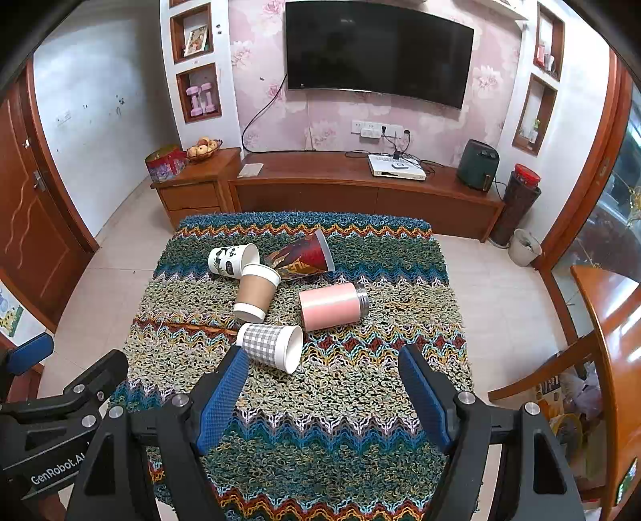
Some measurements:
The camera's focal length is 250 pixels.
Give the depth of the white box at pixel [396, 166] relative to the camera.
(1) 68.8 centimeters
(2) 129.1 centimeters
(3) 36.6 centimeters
(2)
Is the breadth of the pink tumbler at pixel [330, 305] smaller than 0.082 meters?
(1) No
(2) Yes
(2)
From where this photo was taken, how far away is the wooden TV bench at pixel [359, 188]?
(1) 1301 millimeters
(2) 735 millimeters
(1)
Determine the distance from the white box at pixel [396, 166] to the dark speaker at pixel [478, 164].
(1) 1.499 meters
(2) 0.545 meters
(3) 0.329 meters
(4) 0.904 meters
(2)
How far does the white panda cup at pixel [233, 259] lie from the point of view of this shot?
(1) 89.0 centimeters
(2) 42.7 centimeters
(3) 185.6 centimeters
(2)
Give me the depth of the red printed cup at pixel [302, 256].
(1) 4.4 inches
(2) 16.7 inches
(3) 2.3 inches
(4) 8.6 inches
(2)
